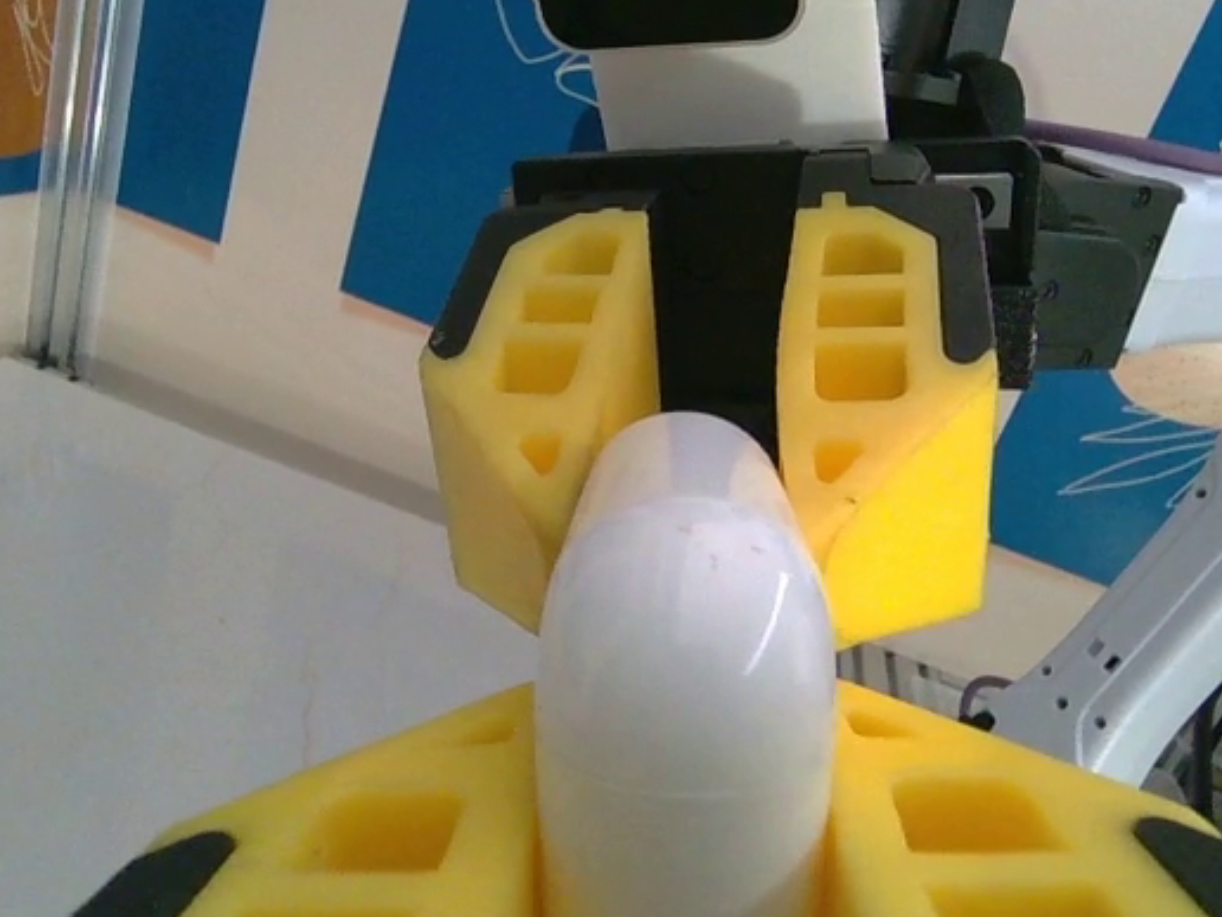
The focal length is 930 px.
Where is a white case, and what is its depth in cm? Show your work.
Location: (678, 598)
Edge pixels: (536, 682), (834, 682)
Apparent size = 834 - 536 = 298 px
True size ≈ 2.0 cm
Depth = focal length · true size / apparent size = 930 · 2.0 / 298 = 6.2 cm
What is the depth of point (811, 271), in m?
0.123
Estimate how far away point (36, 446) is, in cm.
66.2
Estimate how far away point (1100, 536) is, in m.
0.733
